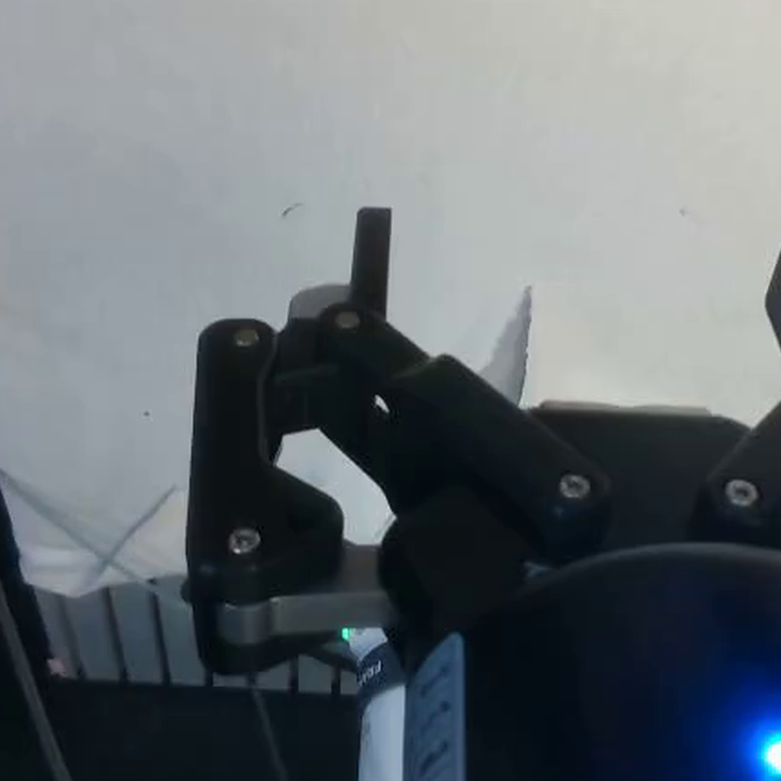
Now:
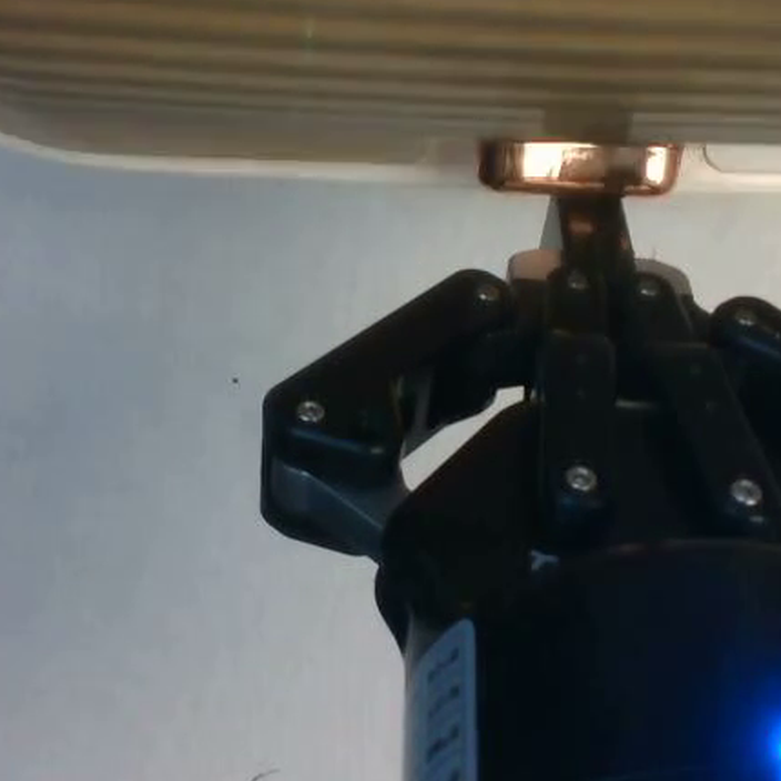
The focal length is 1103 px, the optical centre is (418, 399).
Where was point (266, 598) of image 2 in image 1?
[254, 31]
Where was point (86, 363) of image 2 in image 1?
out of view
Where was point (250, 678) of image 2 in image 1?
[260, 113]
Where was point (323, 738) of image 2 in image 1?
[334, 166]
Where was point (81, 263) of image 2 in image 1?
out of view
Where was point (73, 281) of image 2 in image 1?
out of view
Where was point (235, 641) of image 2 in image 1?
[239, 78]
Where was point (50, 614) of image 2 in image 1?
[80, 66]
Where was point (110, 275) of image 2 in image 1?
out of view
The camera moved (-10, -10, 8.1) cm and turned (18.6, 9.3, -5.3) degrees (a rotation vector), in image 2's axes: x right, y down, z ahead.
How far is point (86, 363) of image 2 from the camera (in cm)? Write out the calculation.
Same point in image 1: out of view, so can't triangulate
Estimated depth ~ 44.4 cm
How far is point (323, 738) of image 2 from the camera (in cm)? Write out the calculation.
Same point in image 1: (334, 166)
Lens distortion: small
Corrected for the turn = (334, 166) rotated by (-18.6, -9.3, 5.3) degrees = (157, 512)
Parallax in y = 512 - 738 = -226 px
Pixels from centre = 512 - 399 = 113 px
Depth = (focal length * move down - pixels from centre * move ahead) / parallax = (1103 * (-10) - 113 * 8.1) / (-226) = (-11030 - 915.3) / (-226) = -11945.3 / (-226) = 52.9 cm
